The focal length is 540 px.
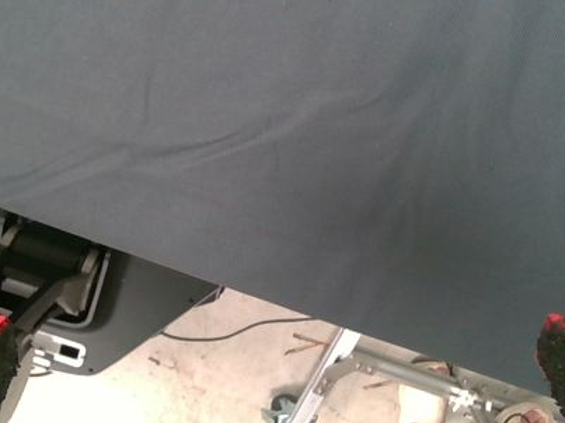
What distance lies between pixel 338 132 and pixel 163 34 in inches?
4.36

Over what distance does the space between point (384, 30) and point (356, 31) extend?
15 millimetres

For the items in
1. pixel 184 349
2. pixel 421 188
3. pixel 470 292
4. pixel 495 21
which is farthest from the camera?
pixel 184 349

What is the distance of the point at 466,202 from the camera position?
32.7 centimetres

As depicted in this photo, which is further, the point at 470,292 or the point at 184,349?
the point at 184,349

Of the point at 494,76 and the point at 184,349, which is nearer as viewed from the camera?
the point at 494,76

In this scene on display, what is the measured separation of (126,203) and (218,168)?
0.06 m

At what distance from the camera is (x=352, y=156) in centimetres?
31.3

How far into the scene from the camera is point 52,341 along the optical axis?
41.47 inches

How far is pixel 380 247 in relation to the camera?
1.103ft

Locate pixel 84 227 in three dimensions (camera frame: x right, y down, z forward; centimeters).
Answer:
(-12.2, 1.0, 32.3)

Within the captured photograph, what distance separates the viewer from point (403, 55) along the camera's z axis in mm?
292

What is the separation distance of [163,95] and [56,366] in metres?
0.97

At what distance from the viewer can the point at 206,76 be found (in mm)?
291

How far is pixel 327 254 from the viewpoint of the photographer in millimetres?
337

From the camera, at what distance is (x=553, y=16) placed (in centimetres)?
28.6

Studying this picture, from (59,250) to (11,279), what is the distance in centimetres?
9.2

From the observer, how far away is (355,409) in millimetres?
1645

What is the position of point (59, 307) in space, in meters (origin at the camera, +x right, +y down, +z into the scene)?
(-0.392, 0.169, 0.920)

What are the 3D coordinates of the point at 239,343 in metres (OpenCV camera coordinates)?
(-0.126, 0.376, 1.538)

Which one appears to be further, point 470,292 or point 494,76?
point 470,292

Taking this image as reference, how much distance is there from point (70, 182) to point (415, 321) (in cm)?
23.3

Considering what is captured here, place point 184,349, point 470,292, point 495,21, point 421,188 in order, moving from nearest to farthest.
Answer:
point 495,21 < point 421,188 < point 470,292 < point 184,349
